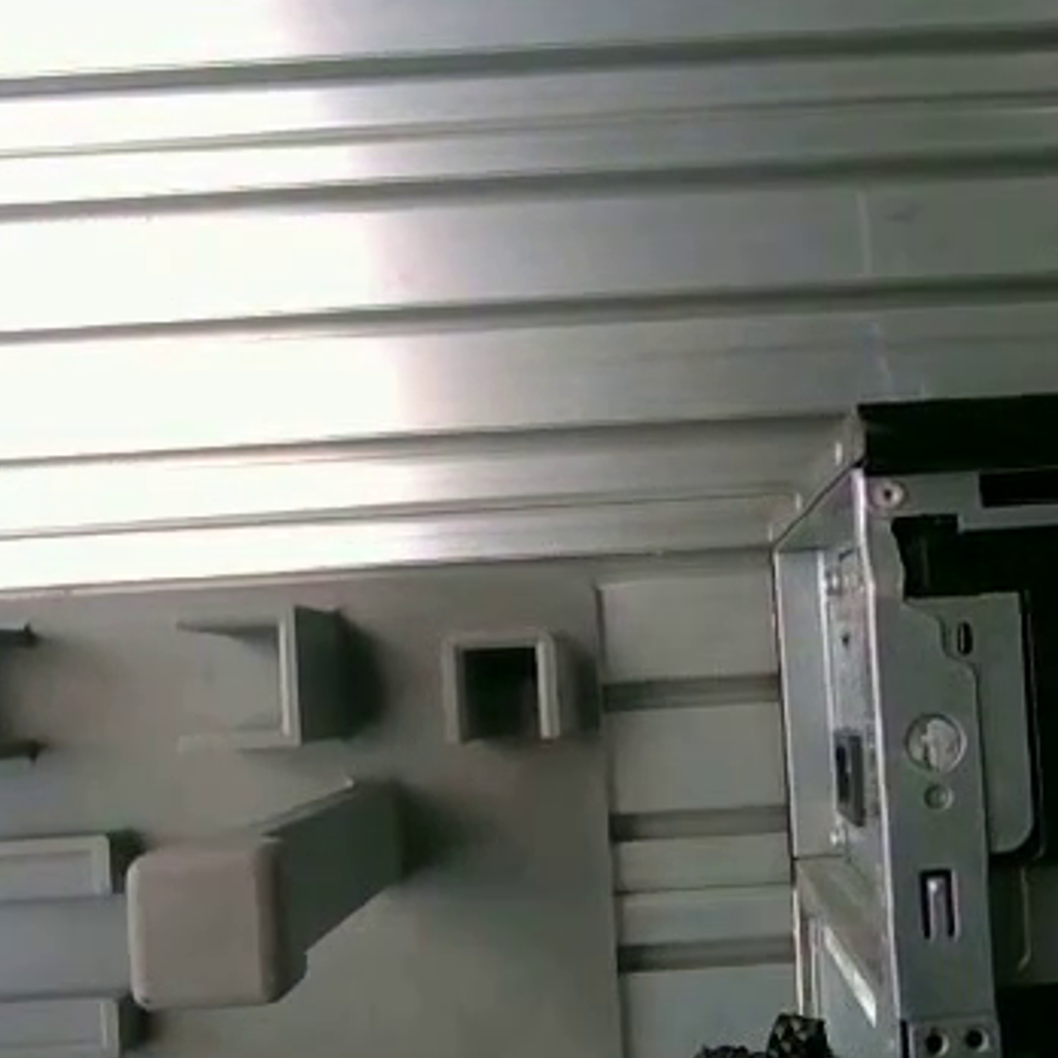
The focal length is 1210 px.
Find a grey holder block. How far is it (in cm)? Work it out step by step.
Position in the image: (232, 916)
Edges: (245, 834), (294, 984)
Apparent size = √((294 - 245)² + (984 - 834)²) = 158 px
Real size ≈ 3.0 cm
Distance from the camera = focal length × real size / apparent size = 1210 × 3.0 / 158 = 23.0 cm
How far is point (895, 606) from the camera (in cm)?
19.9
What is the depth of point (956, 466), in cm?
20.3
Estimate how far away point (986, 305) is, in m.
0.373
